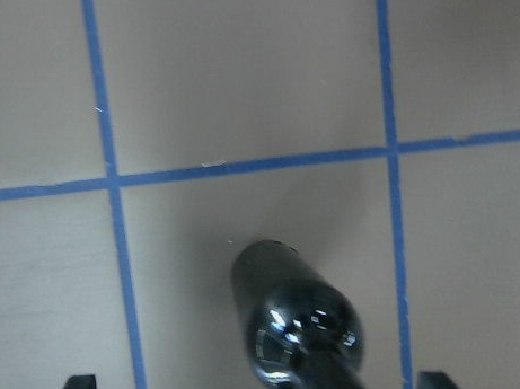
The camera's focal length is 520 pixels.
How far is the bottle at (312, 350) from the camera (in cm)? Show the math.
Physical size ≈ 6.7 cm
Endpoints: (253, 367), (362, 337)
Size in pixels = √((362 - 253)² + (367 - 337)²) = 113 px
Distance = focal length × physical size / size in pixels = 520 × 6.7 / 113 = 30.8 cm
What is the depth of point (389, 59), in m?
0.443
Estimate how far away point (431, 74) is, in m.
0.446
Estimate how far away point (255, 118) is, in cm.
44.3
